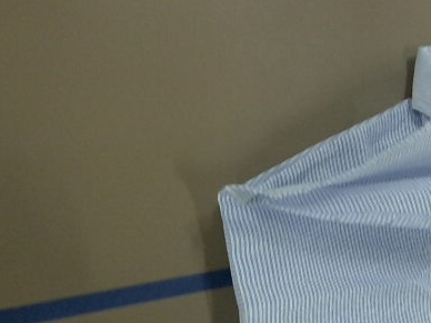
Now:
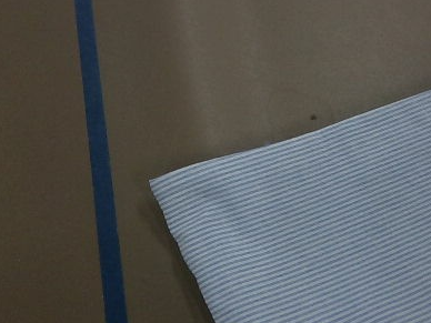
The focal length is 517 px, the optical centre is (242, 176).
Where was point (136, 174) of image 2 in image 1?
out of view
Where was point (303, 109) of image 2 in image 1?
out of view
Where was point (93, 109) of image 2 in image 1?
out of view
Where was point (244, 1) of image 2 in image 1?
out of view
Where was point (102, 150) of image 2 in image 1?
out of view
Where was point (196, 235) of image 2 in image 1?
out of view
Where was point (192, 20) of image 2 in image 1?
out of view
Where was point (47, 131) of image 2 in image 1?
out of view
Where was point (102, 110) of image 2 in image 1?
out of view
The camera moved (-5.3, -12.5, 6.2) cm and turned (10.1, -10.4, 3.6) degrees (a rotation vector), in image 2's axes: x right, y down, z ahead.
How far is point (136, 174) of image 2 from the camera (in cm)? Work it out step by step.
Same point in image 1: out of view, so can't triangulate
Depth ~ 27.1 cm
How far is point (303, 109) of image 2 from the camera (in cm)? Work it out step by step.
Same point in image 1: out of view, so can't triangulate
Depth ~ 29.5 cm
